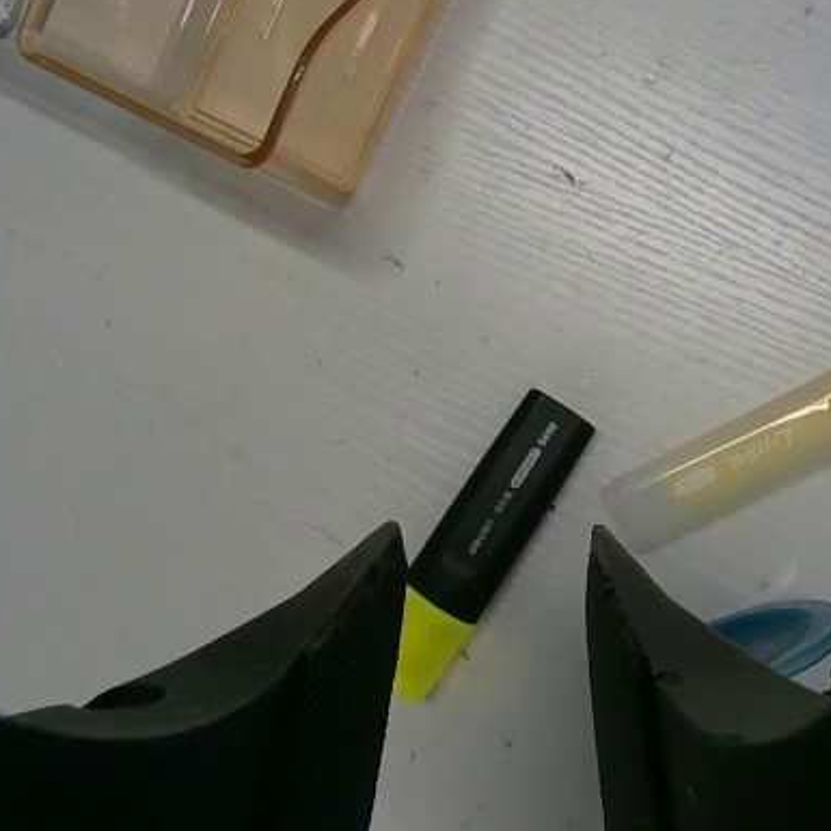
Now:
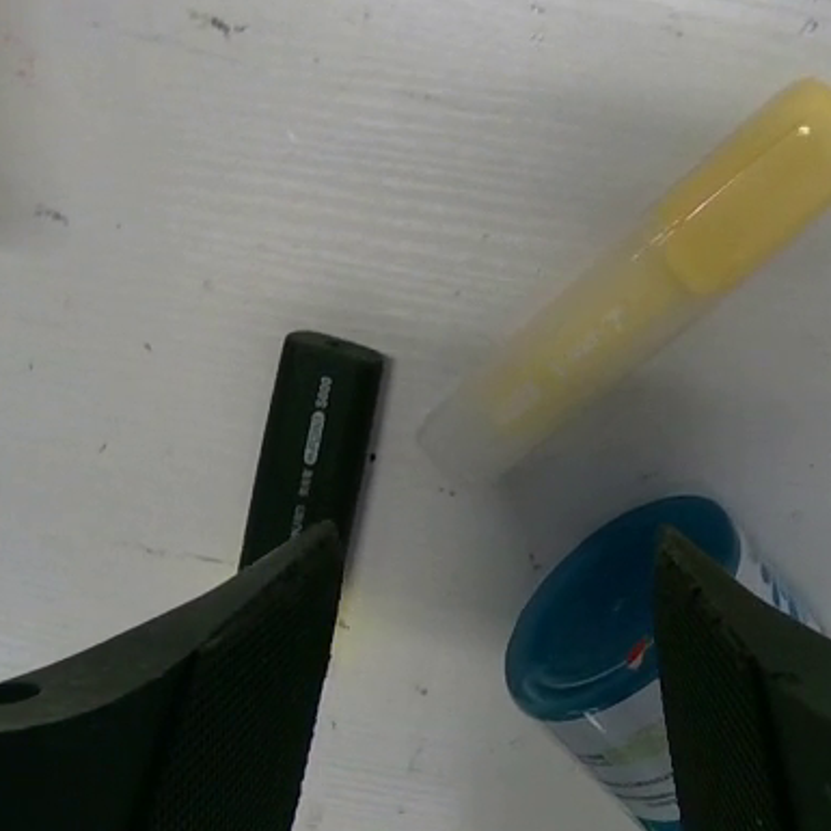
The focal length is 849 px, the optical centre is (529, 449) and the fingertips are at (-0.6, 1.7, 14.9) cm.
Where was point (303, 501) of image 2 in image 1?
[494, 517]
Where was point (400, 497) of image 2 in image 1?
[560, 548]
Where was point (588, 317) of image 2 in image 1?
[768, 429]
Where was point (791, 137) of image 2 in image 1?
out of view
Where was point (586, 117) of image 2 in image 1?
[800, 297]
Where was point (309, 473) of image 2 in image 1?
[509, 495]
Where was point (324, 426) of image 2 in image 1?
[537, 461]
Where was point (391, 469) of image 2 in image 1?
[563, 522]
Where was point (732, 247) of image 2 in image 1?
out of view
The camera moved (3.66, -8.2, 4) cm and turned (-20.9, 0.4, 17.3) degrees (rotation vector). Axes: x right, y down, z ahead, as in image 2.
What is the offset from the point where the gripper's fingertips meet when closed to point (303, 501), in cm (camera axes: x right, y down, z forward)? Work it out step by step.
Same point in image 1: (494, 517)
Lens distortion: small
With the camera's turn undone = (494, 517) rotated by (20.9, -0.4, -17.3) degrees = (461, 214)
Shift in y = 214 - 501 = -287 px
Pixels from centre = 214 - 449 = -235 px
Depth = (focal length * move down - pixels from centre * move ahead) / shift = (849 * (-8.2) - (-235) * 4) / (-287) = (-6961.8 - (-940)) / (-287) = -6021.8 / (-287) = 21.0 cm
Right of the camera = (x - centre x) * depth / focal length = (303 - 529) * 21.0 / 849 = -5.6 cm
Down from the camera = (y - centre y) * depth / focal length = (501 - 449) * 21.0 / 849 = 1.3 cm
From the fingertips = (right, down, depth) - fingertips = (-5.6, 1.3, 21.0) - (-0.6, 1.7, 14.9) = (-5.0, -0.4, 6.1) cm
Would closing now pinch that exact spot? no
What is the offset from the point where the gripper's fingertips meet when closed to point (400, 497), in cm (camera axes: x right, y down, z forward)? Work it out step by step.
Same point in image 1: (560, 548)
Lens distortion: small
With the camera's turn undone = (560, 548) rotated by (20.9, -0.4, -17.3) degrees = (536, 225)
Shift in y = 225 - 497 = -272 px
Pixels from centre = 225 - 449 = -224 px
Depth = (focal length * move down - pixels from centre * move ahead) / shift = (849 * (-8.2) - (-224) * 4) / (-272) = (-6961.8 - (-896)) / (-272) = -6065.8 / (-272) = 22.3 cm
Right of the camera = (x - centre x) * depth / focal length = (400 - 529) * 22.3 / 849 = -3.4 cm
Down from the camera = (y - centre y) * depth / focal length = (497 - 449) * 22.3 / 849 = 1.3 cm
From the fingertips = (right, down, depth) - fingertips = (-3.4, 1.3, 22.3) - (-0.6, 1.7, 14.9) = (-2.8, -0.4, 7.4) cm
Would closing now pinch that exact spot? no
